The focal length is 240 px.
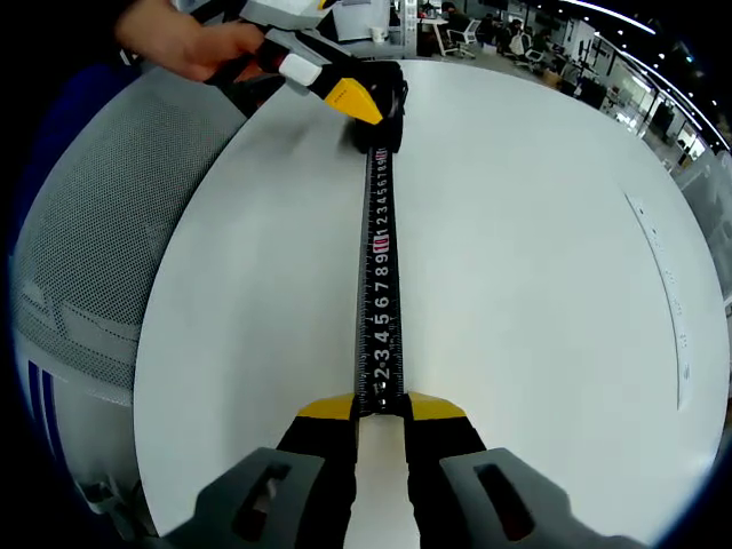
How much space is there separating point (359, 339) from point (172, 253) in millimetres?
219

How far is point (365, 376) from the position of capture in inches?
4.55

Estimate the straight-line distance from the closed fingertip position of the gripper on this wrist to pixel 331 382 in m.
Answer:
0.031

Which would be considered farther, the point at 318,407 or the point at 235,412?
the point at 235,412

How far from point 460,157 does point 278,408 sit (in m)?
0.260

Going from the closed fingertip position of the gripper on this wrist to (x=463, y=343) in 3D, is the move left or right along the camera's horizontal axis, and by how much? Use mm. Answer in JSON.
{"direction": "right", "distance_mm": 50}

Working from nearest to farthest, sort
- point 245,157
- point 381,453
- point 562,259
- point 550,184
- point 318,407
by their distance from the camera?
point 318,407, point 381,453, point 562,259, point 550,184, point 245,157

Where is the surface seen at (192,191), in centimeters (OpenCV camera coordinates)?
(-24.9, -12.1, 24.6)

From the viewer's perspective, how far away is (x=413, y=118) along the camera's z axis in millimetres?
245

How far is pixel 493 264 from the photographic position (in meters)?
0.158

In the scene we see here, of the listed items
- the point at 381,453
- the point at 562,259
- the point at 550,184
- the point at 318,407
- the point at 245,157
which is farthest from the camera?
the point at 245,157

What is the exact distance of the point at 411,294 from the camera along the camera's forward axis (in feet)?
0.501

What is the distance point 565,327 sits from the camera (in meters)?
0.133

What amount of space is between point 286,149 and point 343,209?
0.423 feet

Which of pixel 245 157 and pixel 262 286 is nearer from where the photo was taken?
pixel 262 286

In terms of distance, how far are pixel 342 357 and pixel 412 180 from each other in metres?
0.153

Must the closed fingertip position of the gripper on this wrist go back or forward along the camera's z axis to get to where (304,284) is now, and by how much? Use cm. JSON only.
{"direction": "forward", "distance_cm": 3.5}

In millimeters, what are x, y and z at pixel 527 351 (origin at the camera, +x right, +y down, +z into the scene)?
(99, 46, 131)

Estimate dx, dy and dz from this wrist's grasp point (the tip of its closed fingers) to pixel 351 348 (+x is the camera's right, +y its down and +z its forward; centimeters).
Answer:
(-1.8, -2.1, 1.5)

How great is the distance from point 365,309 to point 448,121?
254mm

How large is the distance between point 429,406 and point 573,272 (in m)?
0.163

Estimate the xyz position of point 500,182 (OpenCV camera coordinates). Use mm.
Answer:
(117, -91, 192)

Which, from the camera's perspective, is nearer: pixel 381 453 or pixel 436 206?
pixel 381 453

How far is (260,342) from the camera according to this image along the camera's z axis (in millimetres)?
145

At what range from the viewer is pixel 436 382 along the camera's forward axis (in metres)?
0.129

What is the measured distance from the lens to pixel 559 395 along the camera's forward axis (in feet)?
0.376

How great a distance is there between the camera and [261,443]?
0.381 feet
